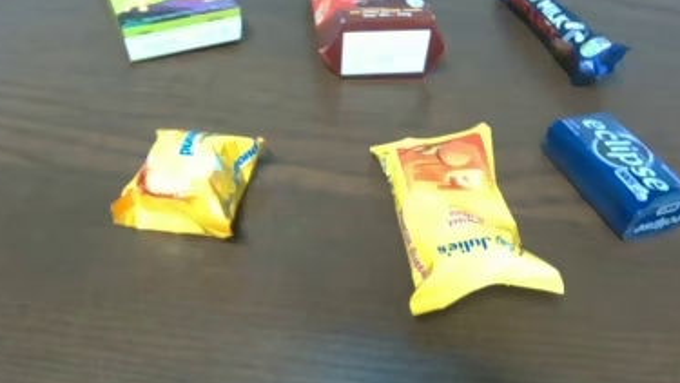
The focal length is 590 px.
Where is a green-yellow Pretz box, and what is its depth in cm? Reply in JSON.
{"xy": [174, 9], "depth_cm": 38.1}
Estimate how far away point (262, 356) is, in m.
0.249
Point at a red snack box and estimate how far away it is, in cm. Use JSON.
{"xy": [376, 31], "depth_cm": 35.9}
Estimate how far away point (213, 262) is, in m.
0.281
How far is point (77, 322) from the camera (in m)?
0.257
